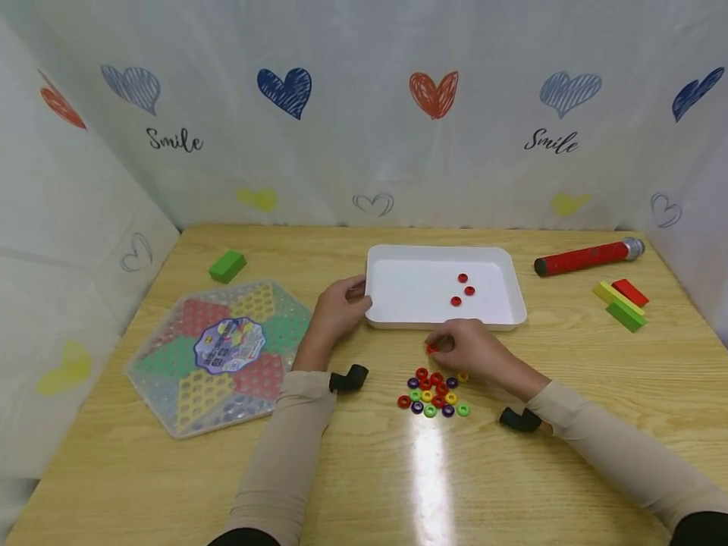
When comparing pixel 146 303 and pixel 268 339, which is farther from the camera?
pixel 146 303

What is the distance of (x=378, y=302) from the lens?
0.603 metres

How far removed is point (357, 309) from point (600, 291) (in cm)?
46.3

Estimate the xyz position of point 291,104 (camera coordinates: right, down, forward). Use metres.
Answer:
(-0.107, -0.277, 0.534)

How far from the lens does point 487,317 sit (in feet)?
1.973

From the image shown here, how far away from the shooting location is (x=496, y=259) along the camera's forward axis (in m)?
0.653

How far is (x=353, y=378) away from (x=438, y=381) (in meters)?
0.127

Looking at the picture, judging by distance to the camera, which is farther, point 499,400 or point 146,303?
point 146,303

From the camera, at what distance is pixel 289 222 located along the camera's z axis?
2.517 ft

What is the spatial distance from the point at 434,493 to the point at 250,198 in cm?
62.1

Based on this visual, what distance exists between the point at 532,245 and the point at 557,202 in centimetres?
10.6

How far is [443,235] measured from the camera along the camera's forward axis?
2.474 ft

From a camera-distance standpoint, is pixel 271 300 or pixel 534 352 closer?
pixel 534 352

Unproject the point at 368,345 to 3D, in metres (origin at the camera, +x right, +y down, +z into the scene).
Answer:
(0.008, 0.134, 0.590)

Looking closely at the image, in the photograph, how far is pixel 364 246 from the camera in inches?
28.94

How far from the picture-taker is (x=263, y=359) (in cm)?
55.2

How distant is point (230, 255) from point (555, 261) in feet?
2.013

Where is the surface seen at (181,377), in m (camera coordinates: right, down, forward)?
(-0.259, 0.166, 0.531)

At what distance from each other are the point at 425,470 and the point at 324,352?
213mm

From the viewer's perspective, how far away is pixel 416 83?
0.489m

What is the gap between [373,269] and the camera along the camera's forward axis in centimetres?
63.4
